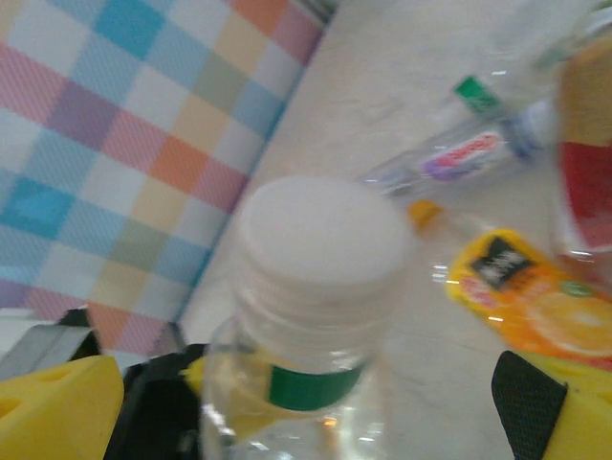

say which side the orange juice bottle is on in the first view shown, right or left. right
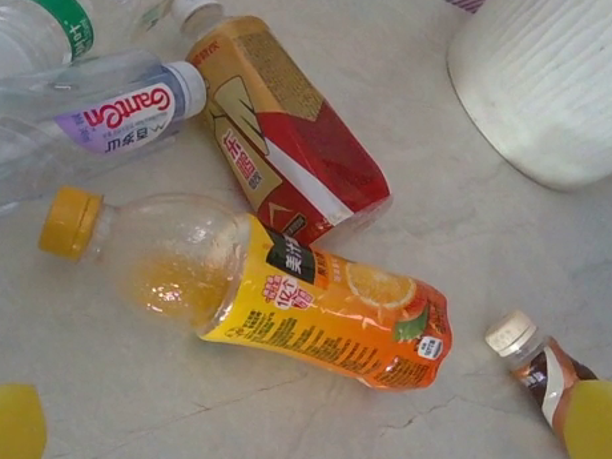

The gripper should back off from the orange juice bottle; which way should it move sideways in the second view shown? right
